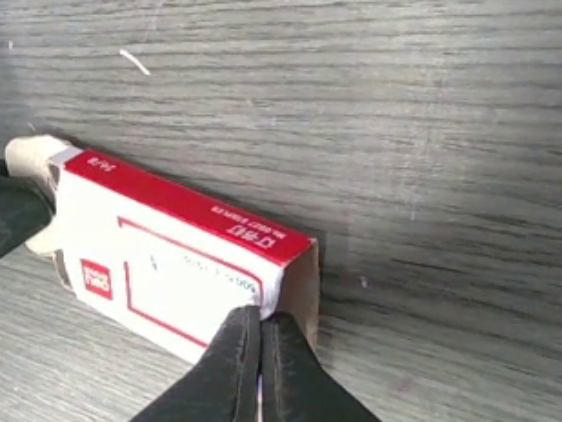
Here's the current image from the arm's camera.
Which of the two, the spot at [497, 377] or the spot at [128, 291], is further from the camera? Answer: The spot at [128, 291]
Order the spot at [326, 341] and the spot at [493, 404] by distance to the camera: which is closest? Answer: The spot at [493, 404]
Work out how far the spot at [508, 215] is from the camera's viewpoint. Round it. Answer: 0.12 meters
